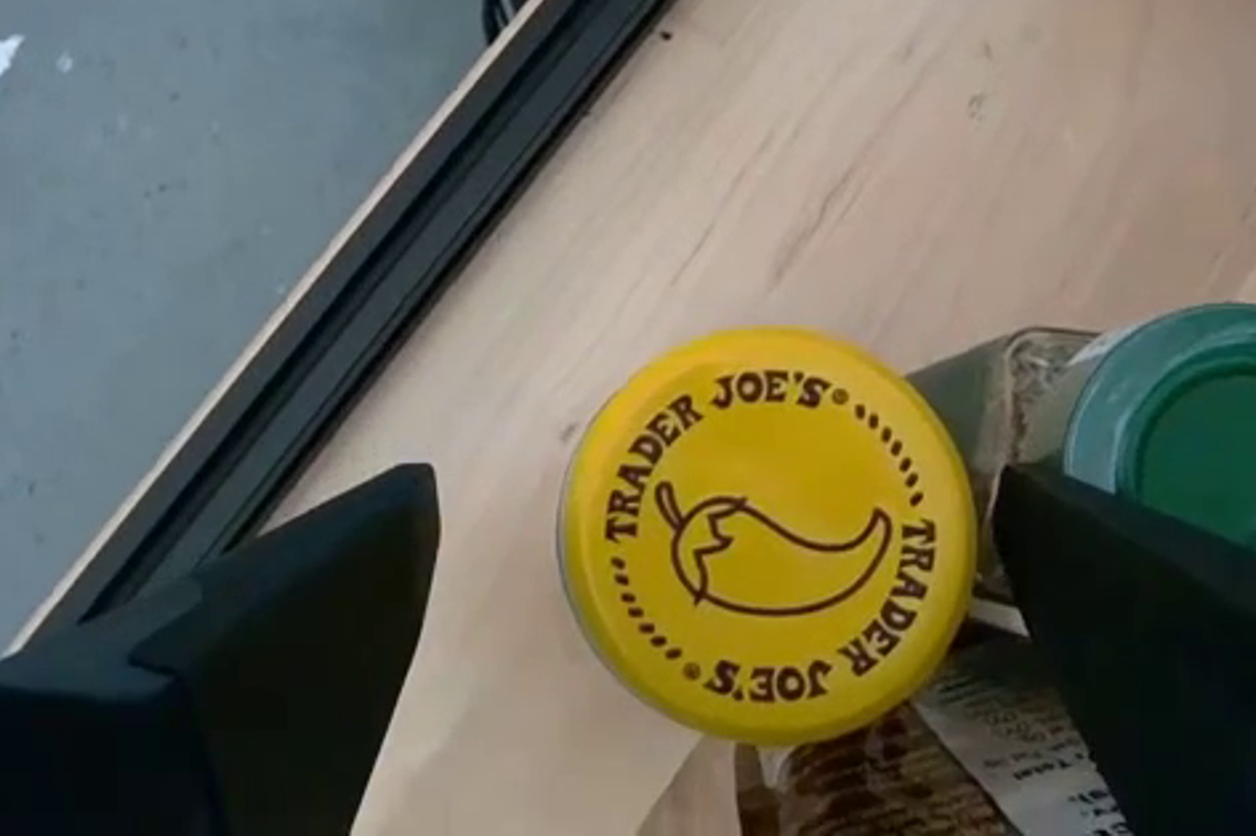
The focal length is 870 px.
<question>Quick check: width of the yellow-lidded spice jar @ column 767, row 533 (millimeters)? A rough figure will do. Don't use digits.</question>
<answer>Forty-five millimetres</answer>
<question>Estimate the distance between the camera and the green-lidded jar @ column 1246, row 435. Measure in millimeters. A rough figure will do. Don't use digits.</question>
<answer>Ninety-six millimetres</answer>
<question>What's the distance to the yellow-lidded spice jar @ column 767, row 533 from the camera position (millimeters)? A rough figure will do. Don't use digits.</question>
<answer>Ninety-three millimetres</answer>
